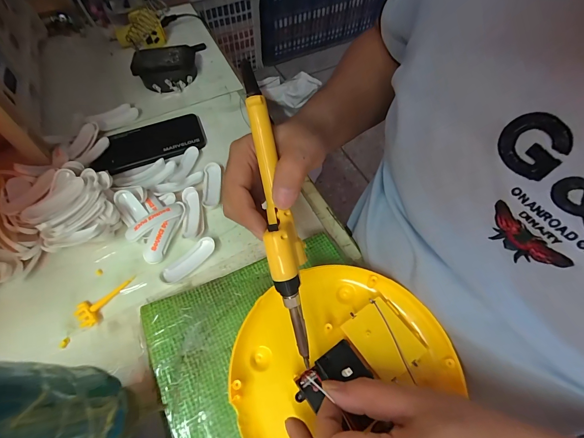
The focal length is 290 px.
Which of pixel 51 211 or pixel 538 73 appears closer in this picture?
pixel 538 73

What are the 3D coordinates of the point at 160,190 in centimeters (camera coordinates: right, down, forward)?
(-17.7, -3.9, 37.4)

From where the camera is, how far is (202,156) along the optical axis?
1.349ft

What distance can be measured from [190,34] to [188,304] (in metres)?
0.539

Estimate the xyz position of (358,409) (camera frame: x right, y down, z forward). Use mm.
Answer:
(44, 129, 198)

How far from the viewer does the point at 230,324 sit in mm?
285

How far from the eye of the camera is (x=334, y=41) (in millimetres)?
1668

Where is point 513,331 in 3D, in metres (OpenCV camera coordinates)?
(0.163, 0.083, 0.222)

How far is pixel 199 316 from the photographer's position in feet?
0.940

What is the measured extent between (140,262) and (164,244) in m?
0.036

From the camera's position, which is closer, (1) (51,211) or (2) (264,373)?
(2) (264,373)

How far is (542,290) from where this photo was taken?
0.206m

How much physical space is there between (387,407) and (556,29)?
23.6cm

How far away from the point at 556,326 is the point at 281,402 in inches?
8.27

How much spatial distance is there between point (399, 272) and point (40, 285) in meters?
0.395

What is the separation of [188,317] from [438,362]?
0.233m

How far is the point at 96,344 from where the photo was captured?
28.4cm

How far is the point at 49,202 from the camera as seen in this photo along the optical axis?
0.323 m

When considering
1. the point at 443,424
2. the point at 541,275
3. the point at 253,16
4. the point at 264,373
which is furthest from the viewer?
the point at 253,16

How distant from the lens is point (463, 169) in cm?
21.3

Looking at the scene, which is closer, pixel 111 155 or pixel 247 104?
pixel 247 104

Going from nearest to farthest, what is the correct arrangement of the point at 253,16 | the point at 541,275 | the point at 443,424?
the point at 443,424, the point at 541,275, the point at 253,16

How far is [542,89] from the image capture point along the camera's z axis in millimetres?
166
